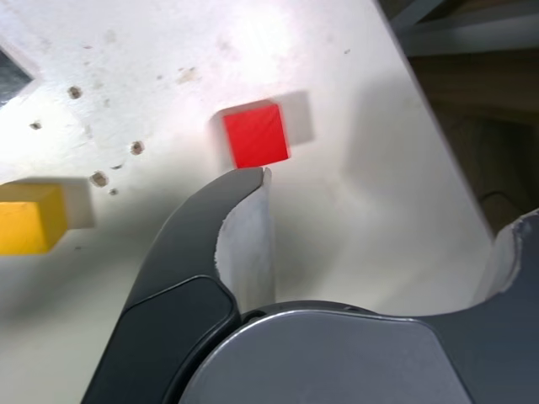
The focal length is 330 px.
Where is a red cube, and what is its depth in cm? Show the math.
Position in the image: (255, 135)
Edges: (250, 108), (264, 165)
Span in the image = sqrt((264 - 250)**2 + (165 - 108)**2) = 59 px
Real span ~ 4.1 cm
Depth = focal length * real span / span in the image = 330 * 4.1 / 59 = 22.9 cm
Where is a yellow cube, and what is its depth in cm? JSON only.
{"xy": [29, 219], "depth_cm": 22.0}
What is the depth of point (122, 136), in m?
0.246
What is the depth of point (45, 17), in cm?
21.2
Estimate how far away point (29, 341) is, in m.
0.296
